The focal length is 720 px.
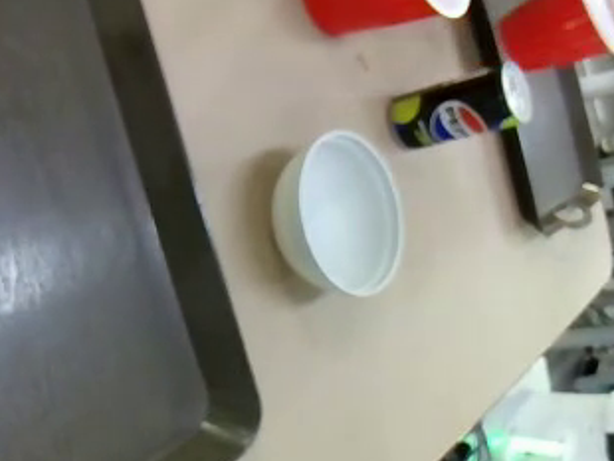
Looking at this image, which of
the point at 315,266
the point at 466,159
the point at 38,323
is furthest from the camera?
the point at 466,159

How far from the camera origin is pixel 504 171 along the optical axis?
2.593 ft

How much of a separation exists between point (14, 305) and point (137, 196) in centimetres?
10.3

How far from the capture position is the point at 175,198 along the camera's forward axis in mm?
413

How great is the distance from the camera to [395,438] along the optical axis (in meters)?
0.569

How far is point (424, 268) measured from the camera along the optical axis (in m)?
0.636

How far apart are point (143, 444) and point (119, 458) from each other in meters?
0.018

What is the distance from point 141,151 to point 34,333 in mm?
125

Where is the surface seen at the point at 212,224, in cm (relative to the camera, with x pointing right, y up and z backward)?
(-6.0, 0.4, -45.8)

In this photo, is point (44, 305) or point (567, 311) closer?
point (44, 305)

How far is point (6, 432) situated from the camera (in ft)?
1.075

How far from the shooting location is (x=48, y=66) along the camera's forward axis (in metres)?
0.380

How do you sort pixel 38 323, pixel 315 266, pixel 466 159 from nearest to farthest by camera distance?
pixel 38 323 < pixel 315 266 < pixel 466 159

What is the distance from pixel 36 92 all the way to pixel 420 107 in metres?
0.331

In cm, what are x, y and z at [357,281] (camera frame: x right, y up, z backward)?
(3.7, -3.7, -51.9)

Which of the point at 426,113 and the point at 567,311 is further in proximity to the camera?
the point at 567,311

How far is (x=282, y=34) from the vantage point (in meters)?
0.542

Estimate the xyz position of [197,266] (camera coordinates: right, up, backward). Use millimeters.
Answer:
(-64, -20, -416)

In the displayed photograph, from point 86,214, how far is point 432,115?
318 mm

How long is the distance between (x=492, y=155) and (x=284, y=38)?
323 mm

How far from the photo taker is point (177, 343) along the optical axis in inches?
16.56

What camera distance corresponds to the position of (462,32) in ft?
2.506

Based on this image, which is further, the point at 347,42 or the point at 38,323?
the point at 347,42
